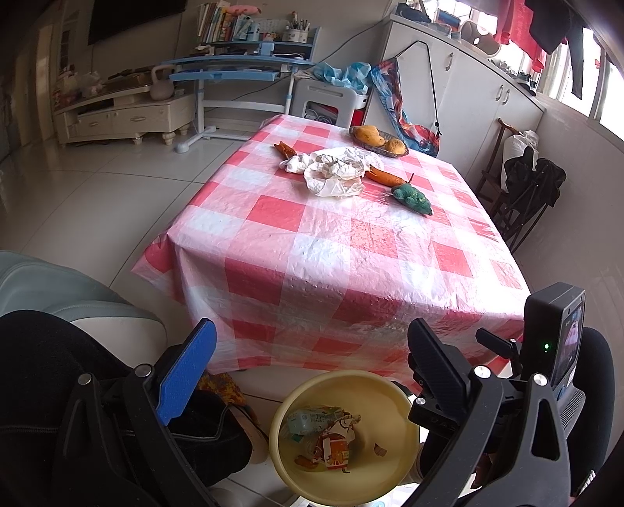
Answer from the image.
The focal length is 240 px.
The yellow basin @ (406,441) sits 26 cm from the camera.
The estimated depth of pixel (252,261) from the camera is 20 cm.
The table @ (351,249) appears at a camera distance of 24 cm.
From the lens, pixel (314,146) is about 42 cm away.
Pixel (148,138) appears at a camera distance of 127 cm.
The z-distance from the camera to pixel (501,177) is 104 cm.
